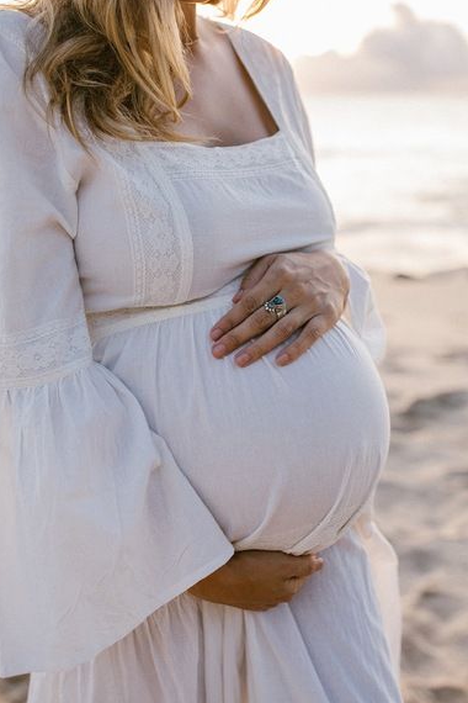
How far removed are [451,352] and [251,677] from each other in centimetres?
371

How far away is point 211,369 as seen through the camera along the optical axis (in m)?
1.54

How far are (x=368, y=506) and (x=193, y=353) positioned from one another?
1.69ft

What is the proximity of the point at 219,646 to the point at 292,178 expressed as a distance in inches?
32.8

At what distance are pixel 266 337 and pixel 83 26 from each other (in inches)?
22.8

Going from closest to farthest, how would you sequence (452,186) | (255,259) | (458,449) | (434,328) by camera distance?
(255,259) → (458,449) → (434,328) → (452,186)

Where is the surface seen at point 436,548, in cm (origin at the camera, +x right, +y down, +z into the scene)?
(67, 65, 320)

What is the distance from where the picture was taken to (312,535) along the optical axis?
1.58m

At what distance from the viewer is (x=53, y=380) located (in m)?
1.46

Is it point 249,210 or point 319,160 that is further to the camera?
point 319,160

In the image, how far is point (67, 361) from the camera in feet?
4.82

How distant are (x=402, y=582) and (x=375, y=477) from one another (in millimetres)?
1469

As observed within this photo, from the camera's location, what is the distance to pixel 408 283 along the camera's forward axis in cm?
700

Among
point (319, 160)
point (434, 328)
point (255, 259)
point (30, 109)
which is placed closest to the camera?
point (30, 109)

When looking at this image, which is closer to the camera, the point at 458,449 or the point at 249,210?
the point at 249,210

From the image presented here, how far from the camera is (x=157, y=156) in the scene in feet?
5.10

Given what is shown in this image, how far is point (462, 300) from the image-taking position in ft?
21.0

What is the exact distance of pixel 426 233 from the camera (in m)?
10.8

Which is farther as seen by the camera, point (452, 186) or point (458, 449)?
point (452, 186)

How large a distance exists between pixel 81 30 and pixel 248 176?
0.37m

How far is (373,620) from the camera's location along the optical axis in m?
1.74

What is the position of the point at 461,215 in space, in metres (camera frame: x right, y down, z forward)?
(2.91, -1.74, 12.26)

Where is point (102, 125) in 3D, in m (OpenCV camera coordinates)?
(-0.20, -0.35, 1.47)
